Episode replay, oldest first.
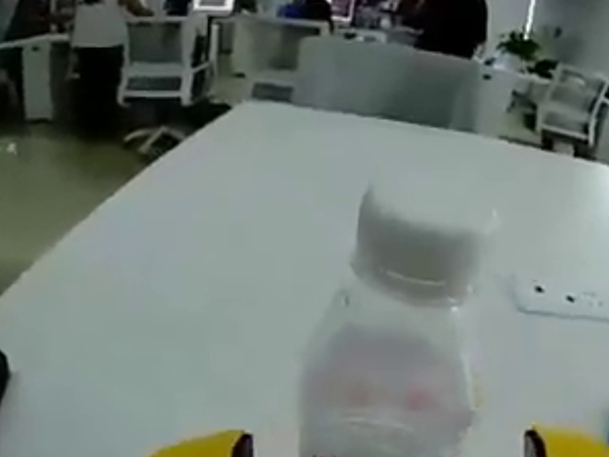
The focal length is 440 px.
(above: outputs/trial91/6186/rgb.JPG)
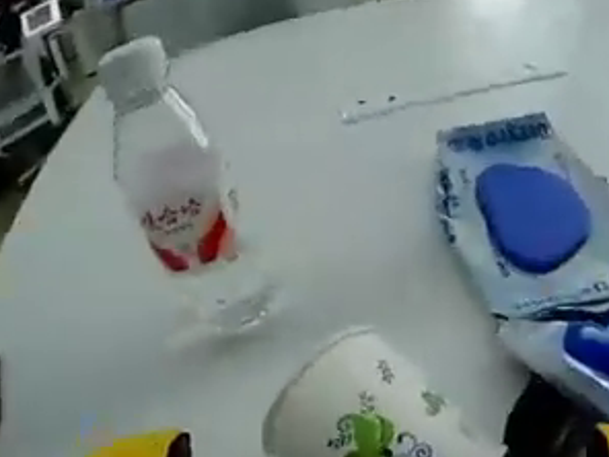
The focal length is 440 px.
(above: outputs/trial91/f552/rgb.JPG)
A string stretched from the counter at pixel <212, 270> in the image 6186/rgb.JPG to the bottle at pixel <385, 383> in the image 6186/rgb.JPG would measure 286 millimeters.
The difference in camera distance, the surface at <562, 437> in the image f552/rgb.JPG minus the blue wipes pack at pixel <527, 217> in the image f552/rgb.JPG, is -107 millimeters.
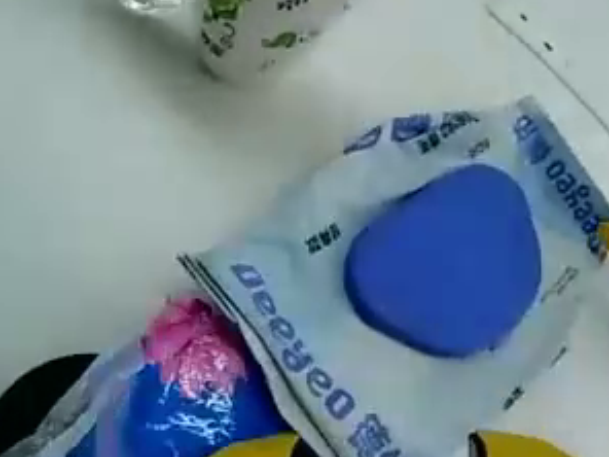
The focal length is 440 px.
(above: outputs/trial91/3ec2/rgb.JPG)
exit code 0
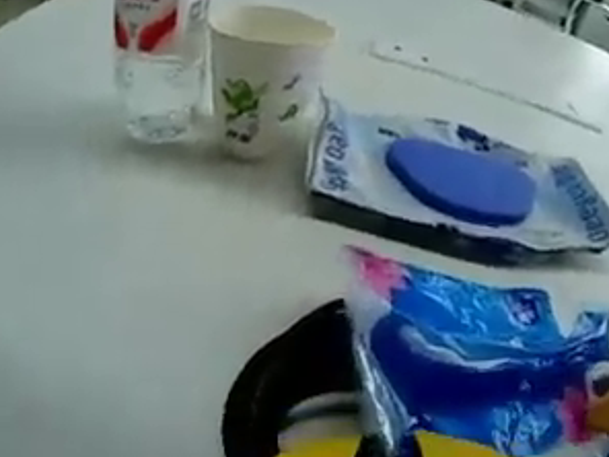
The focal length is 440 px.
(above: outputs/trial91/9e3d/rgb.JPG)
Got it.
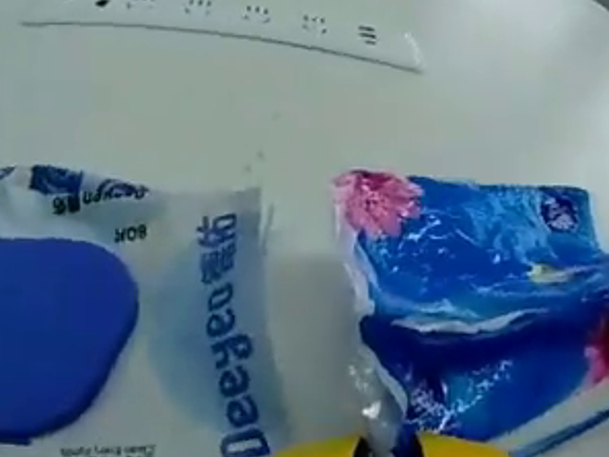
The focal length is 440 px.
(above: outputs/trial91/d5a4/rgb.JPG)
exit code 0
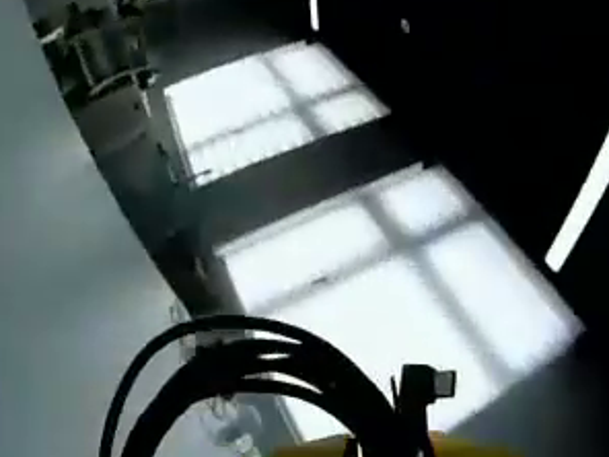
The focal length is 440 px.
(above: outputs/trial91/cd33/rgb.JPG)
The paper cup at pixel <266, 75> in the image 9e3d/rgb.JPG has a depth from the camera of 218 millimeters.
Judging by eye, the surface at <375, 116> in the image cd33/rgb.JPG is 3638 millimeters from the camera.
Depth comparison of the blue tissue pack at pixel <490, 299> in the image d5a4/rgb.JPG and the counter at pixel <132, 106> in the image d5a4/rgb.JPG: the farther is the counter.
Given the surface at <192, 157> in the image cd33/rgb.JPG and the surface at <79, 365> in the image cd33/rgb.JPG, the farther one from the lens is the surface at <192, 157> in the image cd33/rgb.JPG.
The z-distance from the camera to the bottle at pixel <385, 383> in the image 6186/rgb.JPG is 102 millimeters.
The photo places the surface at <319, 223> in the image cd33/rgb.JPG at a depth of 2952 millimeters.
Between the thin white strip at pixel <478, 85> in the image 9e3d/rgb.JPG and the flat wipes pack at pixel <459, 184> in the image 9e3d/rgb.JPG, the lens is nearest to the flat wipes pack.
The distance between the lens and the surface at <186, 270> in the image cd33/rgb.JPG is 2224 millimeters.
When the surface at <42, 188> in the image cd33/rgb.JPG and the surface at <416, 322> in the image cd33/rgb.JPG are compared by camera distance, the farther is the surface at <416, 322> in the image cd33/rgb.JPG.
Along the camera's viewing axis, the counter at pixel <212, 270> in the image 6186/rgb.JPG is 370 millimeters out.
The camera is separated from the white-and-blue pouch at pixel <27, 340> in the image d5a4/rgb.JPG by 120 millimeters.
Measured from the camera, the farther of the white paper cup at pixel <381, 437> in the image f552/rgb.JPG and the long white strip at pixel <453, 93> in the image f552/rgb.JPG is the long white strip.
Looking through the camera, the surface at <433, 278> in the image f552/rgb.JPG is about 260 millimeters away.
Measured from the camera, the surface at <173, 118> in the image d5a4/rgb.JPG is 205 millimeters away.
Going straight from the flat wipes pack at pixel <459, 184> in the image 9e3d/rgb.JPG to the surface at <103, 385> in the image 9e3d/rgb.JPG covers 227 millimeters.
